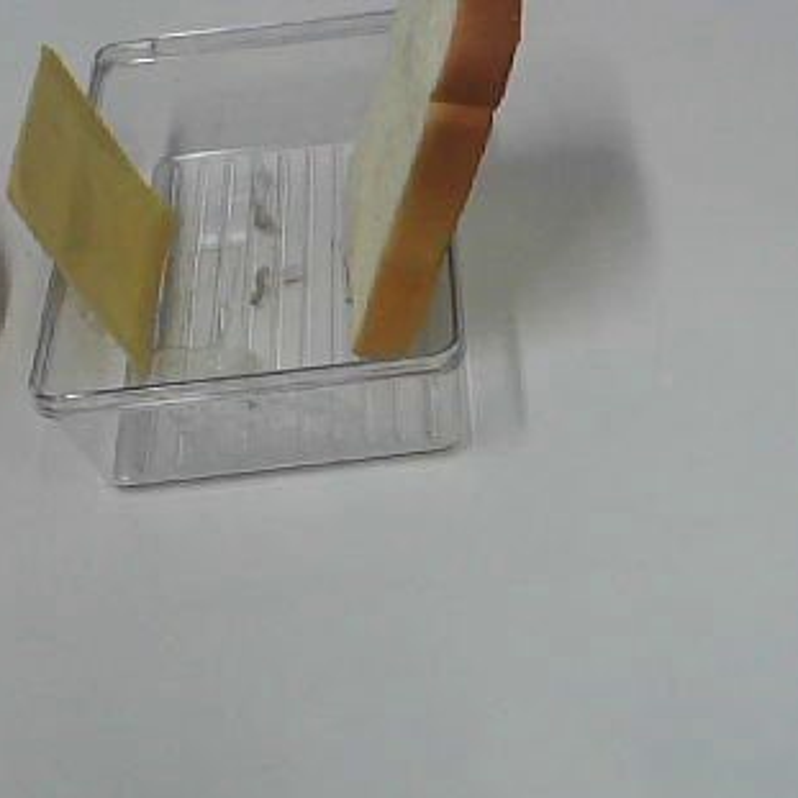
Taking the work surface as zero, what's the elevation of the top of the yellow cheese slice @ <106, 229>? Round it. 3 inches
